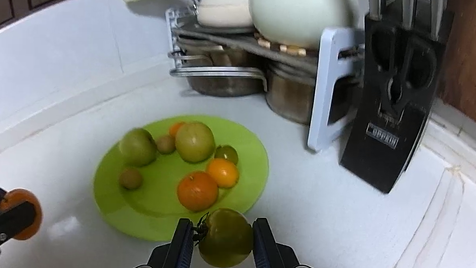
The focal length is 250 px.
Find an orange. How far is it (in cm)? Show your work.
Location: (197, 191)
Edges: (183, 206), (211, 177)
Span in pixels = √((211 − 183)² + (206 − 177)²) = 40 px
Real span ≈ 4.1 cm
Distance from the camera = focal length × real span ÷ span in pixels = 250 × 4.1 ÷ 40 = 25.6 cm
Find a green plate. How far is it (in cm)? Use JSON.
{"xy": [151, 211], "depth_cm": 25.9}
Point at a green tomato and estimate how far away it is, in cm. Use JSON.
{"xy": [226, 243], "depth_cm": 10.6}
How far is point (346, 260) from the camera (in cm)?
20.3
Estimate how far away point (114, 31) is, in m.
0.443
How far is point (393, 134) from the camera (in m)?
0.226
